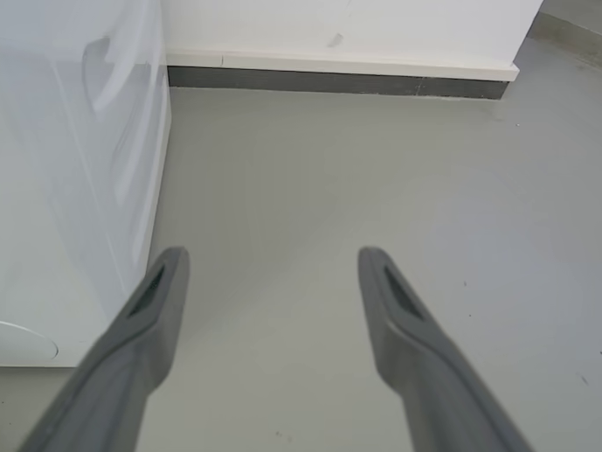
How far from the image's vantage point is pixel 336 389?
486 mm

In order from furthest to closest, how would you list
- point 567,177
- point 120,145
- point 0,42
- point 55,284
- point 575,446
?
1. point 567,177
2. point 575,446
3. point 120,145
4. point 55,284
5. point 0,42

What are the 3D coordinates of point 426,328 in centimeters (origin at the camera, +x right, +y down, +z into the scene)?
(2.4, 2.0, 8.6)

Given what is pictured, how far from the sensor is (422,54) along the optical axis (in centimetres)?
83.9

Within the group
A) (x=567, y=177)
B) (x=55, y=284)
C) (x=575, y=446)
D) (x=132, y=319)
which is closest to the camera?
(x=132, y=319)

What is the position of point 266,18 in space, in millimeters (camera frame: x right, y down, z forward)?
(-64, -369, 766)

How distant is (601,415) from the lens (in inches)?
19.97

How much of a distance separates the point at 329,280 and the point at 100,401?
1.713ft

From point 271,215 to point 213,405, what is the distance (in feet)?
0.949

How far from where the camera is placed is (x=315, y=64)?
0.819 metres

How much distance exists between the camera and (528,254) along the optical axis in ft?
2.159

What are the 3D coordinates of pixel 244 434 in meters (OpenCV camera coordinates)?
(-0.060, 0.218, 0.440)

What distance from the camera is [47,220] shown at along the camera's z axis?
25.8 centimetres

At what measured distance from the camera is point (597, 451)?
479 mm

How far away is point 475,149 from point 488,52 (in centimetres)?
19.5

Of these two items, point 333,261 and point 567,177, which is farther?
point 567,177

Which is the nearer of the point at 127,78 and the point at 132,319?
the point at 132,319

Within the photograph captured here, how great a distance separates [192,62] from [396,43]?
0.383 meters

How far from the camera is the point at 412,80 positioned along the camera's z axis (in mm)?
871

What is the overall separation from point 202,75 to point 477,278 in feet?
2.010

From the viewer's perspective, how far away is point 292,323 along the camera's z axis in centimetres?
53.2

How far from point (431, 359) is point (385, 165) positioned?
69.7 cm

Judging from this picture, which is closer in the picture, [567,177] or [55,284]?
[55,284]
